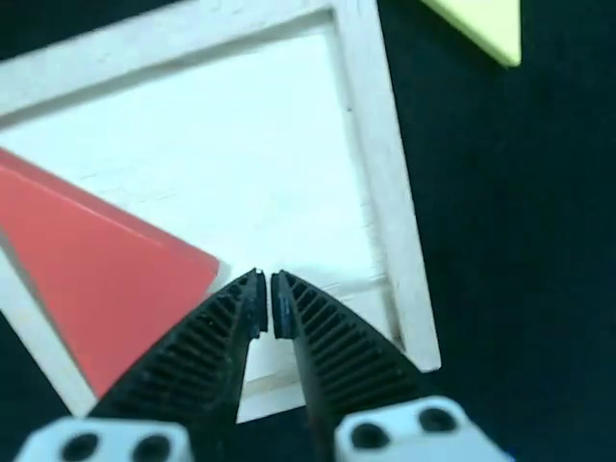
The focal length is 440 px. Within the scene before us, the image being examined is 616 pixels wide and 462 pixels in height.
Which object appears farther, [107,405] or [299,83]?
[299,83]

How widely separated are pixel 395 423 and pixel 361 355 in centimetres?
2.2

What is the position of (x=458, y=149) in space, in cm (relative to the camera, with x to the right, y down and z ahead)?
(4.7, -2.2, 13.2)

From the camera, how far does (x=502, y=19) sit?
0.118 m

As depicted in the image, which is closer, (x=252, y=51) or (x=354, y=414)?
(x=354, y=414)

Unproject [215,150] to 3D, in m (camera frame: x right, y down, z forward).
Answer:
(-0.025, -0.021, 0.123)

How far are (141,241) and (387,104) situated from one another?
3.17 inches

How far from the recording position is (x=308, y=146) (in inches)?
4.91

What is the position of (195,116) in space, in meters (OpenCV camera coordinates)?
(-0.029, -0.029, 0.120)

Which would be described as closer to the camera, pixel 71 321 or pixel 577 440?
pixel 71 321

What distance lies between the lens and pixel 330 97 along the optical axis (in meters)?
0.120

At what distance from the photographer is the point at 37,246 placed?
0.126 metres

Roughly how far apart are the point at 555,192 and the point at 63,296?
15.7 cm

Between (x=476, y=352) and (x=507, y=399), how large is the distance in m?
0.029

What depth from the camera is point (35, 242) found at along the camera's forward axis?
0.126 metres

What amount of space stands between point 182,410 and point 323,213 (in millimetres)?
69

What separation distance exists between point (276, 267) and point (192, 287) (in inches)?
1.05

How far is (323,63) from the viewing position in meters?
0.117

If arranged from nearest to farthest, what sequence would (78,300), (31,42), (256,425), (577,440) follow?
(31,42) → (78,300) → (256,425) → (577,440)

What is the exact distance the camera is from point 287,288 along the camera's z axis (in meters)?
0.122

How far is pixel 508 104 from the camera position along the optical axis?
0.129 metres

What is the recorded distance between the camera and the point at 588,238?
0.484 ft

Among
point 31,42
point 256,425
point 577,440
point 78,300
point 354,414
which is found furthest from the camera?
point 577,440
